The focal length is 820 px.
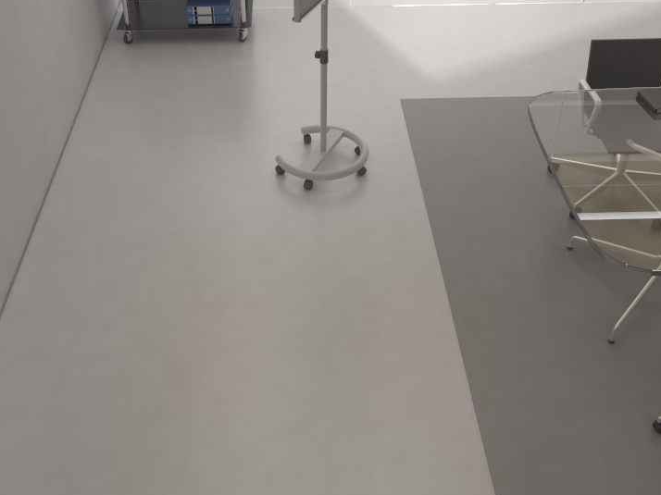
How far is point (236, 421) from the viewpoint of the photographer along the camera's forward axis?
3.35 metres

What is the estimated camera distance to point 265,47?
595 cm

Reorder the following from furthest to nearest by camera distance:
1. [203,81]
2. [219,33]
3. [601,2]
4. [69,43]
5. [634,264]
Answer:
[601,2] → [219,33] → [203,81] → [69,43] → [634,264]

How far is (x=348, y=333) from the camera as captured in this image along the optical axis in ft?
12.2

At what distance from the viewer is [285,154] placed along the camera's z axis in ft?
15.9

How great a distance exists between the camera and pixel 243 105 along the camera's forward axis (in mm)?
5303

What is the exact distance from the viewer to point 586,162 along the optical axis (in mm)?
3520

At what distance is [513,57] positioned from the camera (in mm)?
5846

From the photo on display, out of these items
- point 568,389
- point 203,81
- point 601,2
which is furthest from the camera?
point 601,2

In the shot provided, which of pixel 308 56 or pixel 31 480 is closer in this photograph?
pixel 31 480

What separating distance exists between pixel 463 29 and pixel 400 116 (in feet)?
4.65

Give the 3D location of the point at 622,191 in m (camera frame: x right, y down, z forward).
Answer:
(1.18, -0.23, 3.36)

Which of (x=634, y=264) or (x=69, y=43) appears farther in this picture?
(x=69, y=43)

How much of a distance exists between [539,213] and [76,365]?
2484 millimetres

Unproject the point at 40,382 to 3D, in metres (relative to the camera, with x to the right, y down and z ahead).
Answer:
(-1.23, 0.57, 3.48)

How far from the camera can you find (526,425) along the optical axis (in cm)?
335

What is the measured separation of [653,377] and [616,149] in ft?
3.24

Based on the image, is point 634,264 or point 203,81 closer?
point 634,264

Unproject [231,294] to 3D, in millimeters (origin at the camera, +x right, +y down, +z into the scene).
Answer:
(-471, 224, 3918)

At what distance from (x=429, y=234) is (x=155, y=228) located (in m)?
1.44

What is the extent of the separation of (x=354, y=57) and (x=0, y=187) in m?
2.87

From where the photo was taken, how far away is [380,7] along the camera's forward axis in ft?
21.4

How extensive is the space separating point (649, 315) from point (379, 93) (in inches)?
93.0
